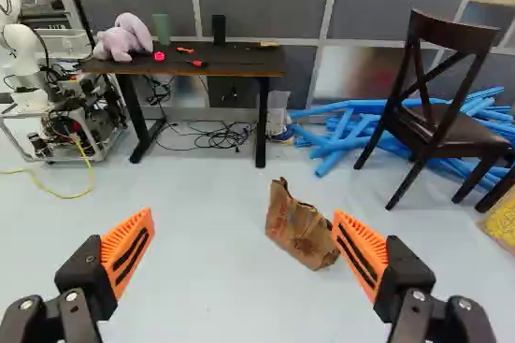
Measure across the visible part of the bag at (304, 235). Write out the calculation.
Real span ≈ 37.9 cm
Endpoints: (268, 201), (334, 262)
Apparent span = sqrt((334 - 268)^2 + (262 - 201)^2) = 90 px
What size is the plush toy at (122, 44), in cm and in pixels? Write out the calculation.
Real span ≈ 26.9 cm
Endpoints: (122, 13), (122, 62)
Apparent span = 62 - 13 = 49 px
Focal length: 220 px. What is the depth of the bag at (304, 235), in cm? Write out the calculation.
Depth = focal length * real span / apparent span = 220 * 37.9 / 90 = 92.6 cm
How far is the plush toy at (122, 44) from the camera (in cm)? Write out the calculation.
Depth = focal length * real span / apparent span = 220 * 26.9 / 49 = 120.8 cm
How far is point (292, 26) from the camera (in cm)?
150.2
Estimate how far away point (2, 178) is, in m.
1.413
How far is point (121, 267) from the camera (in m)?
0.131
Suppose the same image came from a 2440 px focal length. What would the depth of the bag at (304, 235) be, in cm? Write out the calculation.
Depth = focal length * real span / apparent span = 2440 * 37.9 / 90 = 1027.5 cm
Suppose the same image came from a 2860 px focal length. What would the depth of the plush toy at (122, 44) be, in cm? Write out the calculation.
Depth = focal length * real span / apparent span = 2860 * 26.9 / 49 = 1570.1 cm
